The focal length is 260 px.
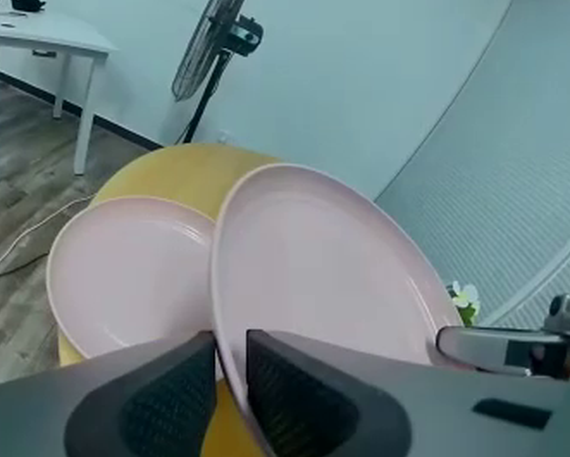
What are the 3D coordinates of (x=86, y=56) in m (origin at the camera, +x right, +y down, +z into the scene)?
(-0.845, -0.768, 0.790)

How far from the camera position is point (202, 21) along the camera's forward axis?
848 millimetres

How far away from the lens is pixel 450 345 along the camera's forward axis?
191mm

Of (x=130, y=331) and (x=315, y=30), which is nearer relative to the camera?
(x=130, y=331)

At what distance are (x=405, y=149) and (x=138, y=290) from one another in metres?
1.796

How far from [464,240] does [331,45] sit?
4.208 ft

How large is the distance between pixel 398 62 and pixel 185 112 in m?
1.434

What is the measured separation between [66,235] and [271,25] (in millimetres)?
1682

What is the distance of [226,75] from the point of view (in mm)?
1492

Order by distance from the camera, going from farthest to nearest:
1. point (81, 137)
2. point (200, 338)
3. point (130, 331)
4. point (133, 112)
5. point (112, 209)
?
point (133, 112)
point (81, 137)
point (112, 209)
point (130, 331)
point (200, 338)

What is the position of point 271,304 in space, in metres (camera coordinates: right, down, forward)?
(-0.007, 0.045, 0.151)

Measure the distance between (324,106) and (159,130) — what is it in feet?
3.866

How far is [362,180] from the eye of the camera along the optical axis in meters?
1.784

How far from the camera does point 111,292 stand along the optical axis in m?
0.235

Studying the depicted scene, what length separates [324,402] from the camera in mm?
72

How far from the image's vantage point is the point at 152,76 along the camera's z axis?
4.735ft

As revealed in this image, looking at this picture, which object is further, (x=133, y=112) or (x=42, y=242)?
(x=133, y=112)

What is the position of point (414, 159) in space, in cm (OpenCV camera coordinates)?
(84.6, -42.9, 162.2)

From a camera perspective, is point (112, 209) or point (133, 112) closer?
point (112, 209)

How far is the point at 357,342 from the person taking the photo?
187mm

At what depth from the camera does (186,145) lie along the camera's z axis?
56.4cm

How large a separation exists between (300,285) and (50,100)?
8.009 ft

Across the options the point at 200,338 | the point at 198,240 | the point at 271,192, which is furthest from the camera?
the point at 198,240
